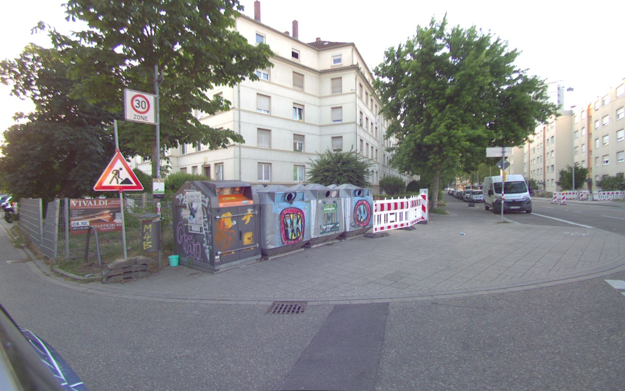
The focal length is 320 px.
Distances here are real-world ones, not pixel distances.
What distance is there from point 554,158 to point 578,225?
63835 mm

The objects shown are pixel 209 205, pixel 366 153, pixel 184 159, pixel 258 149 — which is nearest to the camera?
pixel 209 205

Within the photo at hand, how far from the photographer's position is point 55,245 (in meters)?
7.86

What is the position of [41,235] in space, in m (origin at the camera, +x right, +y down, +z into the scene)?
(-7.74, 1.17, 9.44)

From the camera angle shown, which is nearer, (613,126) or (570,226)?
(570,226)

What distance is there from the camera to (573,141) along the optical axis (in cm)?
6060

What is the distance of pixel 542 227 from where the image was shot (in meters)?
11.4

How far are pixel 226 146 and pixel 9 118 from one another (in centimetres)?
1131

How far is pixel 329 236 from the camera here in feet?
29.4

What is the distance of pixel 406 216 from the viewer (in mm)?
11367

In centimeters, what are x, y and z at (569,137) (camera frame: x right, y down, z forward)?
(4927, -1047, 6104)

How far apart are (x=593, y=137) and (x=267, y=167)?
5356 cm

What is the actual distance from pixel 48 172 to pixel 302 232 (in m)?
11.9

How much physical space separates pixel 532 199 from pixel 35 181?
82.3 ft

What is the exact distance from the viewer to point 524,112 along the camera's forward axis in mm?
17515

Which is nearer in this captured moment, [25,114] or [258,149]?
[25,114]

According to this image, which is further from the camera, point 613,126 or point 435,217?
point 613,126

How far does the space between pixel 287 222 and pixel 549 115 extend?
1874cm

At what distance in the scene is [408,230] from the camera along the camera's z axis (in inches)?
444

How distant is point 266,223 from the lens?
7.01m

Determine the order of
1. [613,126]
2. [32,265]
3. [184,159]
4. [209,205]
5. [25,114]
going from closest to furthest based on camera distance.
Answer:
[209,205] → [32,265] → [25,114] → [184,159] → [613,126]

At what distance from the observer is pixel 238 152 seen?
2729cm

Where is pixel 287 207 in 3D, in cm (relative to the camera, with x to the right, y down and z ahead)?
(-46, 28, 739)
